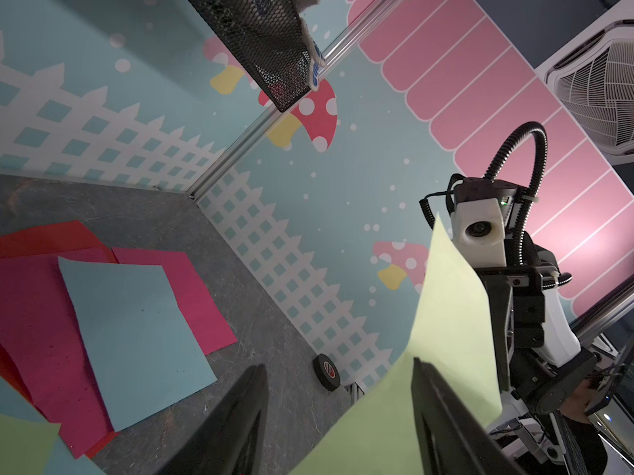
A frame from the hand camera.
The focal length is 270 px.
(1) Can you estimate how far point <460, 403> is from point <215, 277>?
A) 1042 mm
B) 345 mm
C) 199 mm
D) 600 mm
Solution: D) 600 mm
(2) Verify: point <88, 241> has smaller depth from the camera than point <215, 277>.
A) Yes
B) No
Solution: A) Yes
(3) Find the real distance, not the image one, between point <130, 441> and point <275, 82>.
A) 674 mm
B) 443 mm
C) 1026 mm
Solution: B) 443 mm
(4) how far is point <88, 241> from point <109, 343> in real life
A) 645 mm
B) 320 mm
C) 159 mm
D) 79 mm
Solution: C) 159 mm
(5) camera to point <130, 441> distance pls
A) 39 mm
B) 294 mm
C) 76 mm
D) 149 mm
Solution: B) 294 mm
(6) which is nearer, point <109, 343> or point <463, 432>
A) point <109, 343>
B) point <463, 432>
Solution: B) point <463, 432>
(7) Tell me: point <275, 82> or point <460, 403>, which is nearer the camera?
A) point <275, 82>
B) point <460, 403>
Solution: B) point <460, 403>
